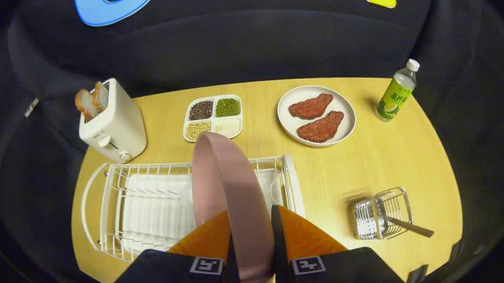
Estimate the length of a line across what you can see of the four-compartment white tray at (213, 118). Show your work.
Physical size: about 15.6 cm
Edge pixels: (184, 120), (242, 114)
Apparent size = sqrt((242 - 184)^2 + (120 - 114)^2) = 58 px
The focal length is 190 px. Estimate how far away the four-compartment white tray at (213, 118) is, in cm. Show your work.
Distance from the camera = focal length * physical size / apparent size = 190 * 15.6 / 58 = 51.1 cm
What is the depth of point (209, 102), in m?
0.52
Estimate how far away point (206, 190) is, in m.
0.24
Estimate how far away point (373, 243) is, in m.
0.27
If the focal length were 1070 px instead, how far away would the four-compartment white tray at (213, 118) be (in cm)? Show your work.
Distance from the camera = focal length * physical size / apparent size = 1070 * 15.6 / 58 = 287.8 cm
